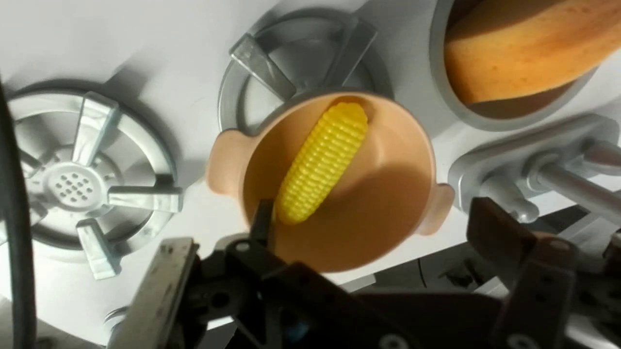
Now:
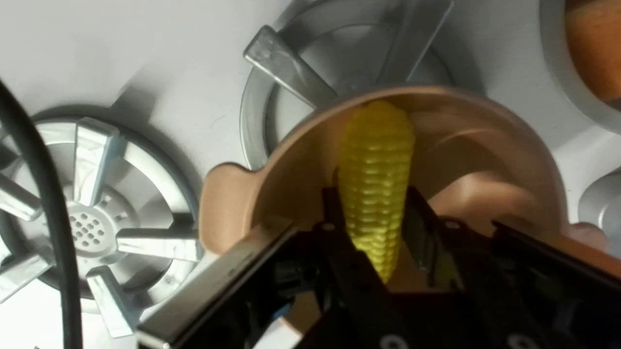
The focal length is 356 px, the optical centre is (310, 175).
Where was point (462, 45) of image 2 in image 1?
[380, 59]
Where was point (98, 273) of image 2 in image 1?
[87, 224]
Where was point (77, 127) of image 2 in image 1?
[85, 99]
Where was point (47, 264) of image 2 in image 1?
[39, 217]
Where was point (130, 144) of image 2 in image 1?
[124, 116]
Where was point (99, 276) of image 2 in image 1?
[89, 227]
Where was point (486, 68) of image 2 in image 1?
[395, 77]
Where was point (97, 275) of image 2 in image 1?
[87, 226]
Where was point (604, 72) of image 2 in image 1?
[465, 85]
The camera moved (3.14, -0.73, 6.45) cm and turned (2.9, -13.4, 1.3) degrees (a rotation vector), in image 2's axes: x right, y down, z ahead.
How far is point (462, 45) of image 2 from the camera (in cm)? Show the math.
In image 1: (380, 59)
Lens distortion: small
Without the rotation = (380, 59) rotated by (-2.9, 13.4, -1.3) degrees = (468, 68)
Shift in y = 68 - 45 = 23 px
Pixels from centre = 68 - 175 = -107 px
Depth = (focal length * move down - pixels from centre * move ahead) / shift = (356 * (-0.73) - (-107) * 6.45) / 23 = (-259.88 - (-690.15)) / 23 = 430.27 / 23 = 18.7 cm
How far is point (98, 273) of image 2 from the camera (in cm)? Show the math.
In image 1: (87, 224)
Lens distortion: small
Without the rotation = (87, 224) rotated by (-2.9, 13.4, -1.3) degrees = (190, 240)
Shift in x = 190 - 98 = 92 px
Pixels from centre = 190 - 310 = -120 px
Depth = (focal length * move right - pixels from centre * move ahead) / shift = (356 * 3.14 - (-120) * 6.45) / 92 = (1117.84 - (-774)) / 92 = 1891.84 / 92 = 20.6 cm
